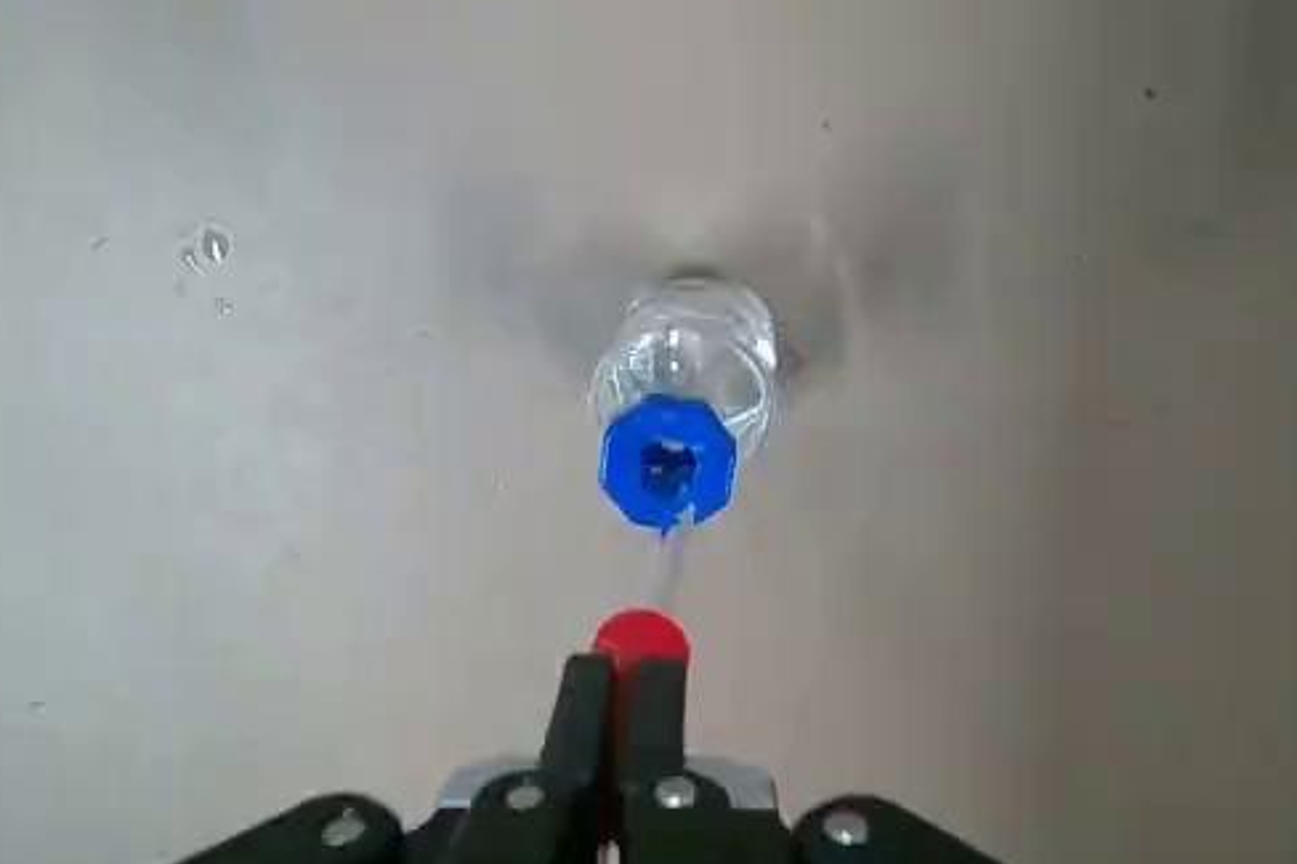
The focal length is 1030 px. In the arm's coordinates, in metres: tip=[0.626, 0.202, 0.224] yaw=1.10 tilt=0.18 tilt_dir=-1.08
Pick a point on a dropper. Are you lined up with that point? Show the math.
Dropper: at (644, 636)
Going straight down, the gripper lands at: (697, 449)
Offset right in the image: about 0.002 m
Offset up in the image: about 0.011 m (measured in the arm's xy plane; from this camera angle, the point appears below the landing spot)
Image right, in the arm's axes = (cos(yaw), sin(yaw)) = (cos(1.10), sin(1.10)) = (0.454, 0.891)
Image up, in the arm's axes = (-sin(yaw), cos(yaw)) = (-0.891, 0.454)
Move = offset right * image right + offset up * image up = 0.002 * (0.454, 0.891) + 0.011 * (-0.891, 0.454) = (-0.009, 0.007) m
Target = tip + move = (0.626, 0.202) + (-0.009, 0.007) = (0.617, 0.209) m
Distance to move = sqrt((-0.009)^2 + 0.007^2) = 0.011 m
Lined up (within 0.02 m)? 0.011 < 0.02, so yes
